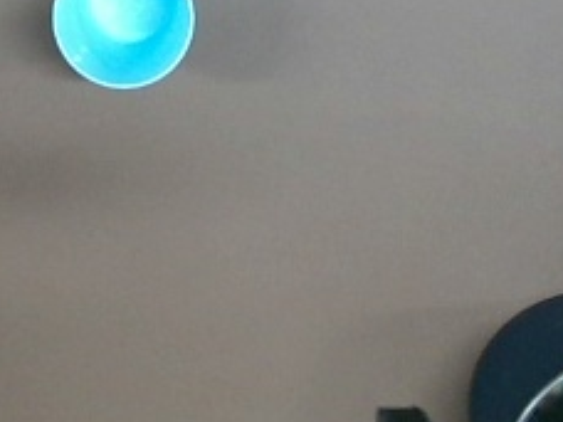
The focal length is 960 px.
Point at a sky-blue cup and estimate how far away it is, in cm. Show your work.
Position in the image: (124, 8)
Edge pixels: (53, 18), (193, 18)
Size in pixels = 193 - 53 = 140 px
Real size ≈ 8.3 cm
Distance = focal length × real size / size in pixels = 960 × 8.3 / 140 = 56.9 cm
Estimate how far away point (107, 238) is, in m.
0.63
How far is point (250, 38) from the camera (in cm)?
60.1
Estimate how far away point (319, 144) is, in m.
0.61
